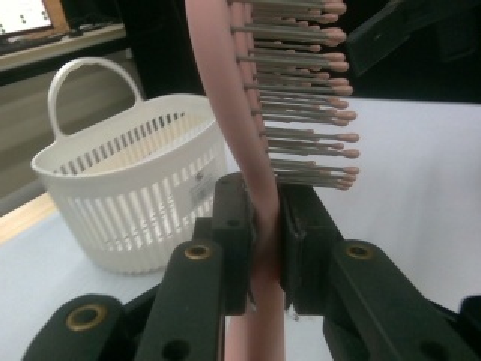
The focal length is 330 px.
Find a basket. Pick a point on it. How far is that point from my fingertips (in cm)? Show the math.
Where the fingertips would meet: at (257, 202), depth ≈ 11.4 cm
Basket: at (130, 172), depth ≈ 21.2 cm
Forward = object depth − fingertip depth = 21.2 − 11.4 = 9.8 cm
Right of the fingertips ≈ -7.4 cm
Down from the fingertips ≈ -1.3 cm
Total distance = √(forward² + right² + down²) = √(9.8² + (-7.4)² + (-1.3)²) = 12.3 cm
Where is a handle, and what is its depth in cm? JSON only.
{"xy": [77, 63], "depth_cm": 26.5}
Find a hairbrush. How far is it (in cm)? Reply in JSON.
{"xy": [238, 57], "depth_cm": 7.2}
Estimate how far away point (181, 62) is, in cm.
140.5
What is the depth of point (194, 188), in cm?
25.1
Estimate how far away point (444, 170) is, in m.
0.33
